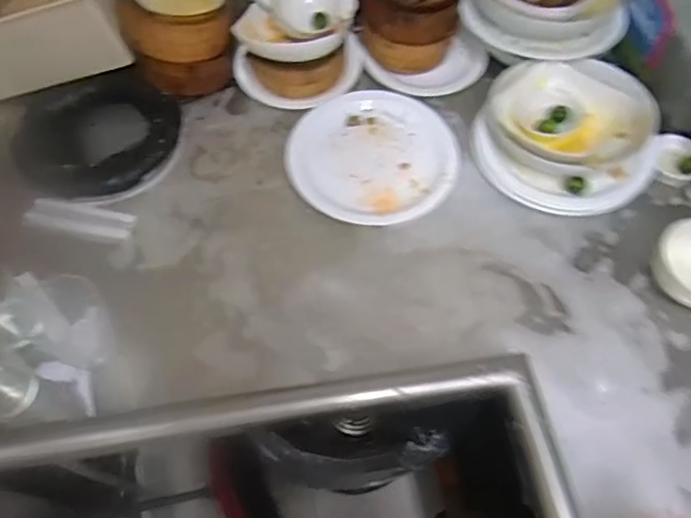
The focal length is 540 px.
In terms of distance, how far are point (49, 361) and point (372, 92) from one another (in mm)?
553

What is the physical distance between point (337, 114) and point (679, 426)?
0.574m

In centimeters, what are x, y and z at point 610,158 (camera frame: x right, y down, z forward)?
(35.3, -13.5, 72.1)

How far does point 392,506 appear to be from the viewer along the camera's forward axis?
126.4 centimetres

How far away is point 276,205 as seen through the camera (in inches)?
28.31

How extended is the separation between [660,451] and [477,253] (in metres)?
0.290

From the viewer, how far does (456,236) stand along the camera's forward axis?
0.696 metres

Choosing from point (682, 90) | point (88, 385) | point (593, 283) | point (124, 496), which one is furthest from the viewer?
point (124, 496)

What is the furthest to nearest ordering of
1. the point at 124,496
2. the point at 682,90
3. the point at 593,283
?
the point at 124,496, the point at 682,90, the point at 593,283

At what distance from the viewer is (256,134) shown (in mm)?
789

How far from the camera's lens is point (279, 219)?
0.709m

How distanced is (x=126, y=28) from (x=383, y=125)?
37.4cm

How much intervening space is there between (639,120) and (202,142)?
1.949ft

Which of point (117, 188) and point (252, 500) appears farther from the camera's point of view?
point (252, 500)

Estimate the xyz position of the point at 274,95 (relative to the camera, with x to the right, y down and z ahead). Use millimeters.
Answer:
(-107, -247, 816)

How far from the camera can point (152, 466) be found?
1293 millimetres

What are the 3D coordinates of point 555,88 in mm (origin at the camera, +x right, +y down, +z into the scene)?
(287, -233, 739)

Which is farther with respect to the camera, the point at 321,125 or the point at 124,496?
the point at 124,496

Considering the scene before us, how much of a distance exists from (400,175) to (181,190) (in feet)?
0.972

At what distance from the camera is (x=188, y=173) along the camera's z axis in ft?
2.431

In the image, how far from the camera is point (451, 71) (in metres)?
0.841

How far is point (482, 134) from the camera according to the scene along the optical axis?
29.77 inches

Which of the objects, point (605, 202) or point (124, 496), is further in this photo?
point (124, 496)
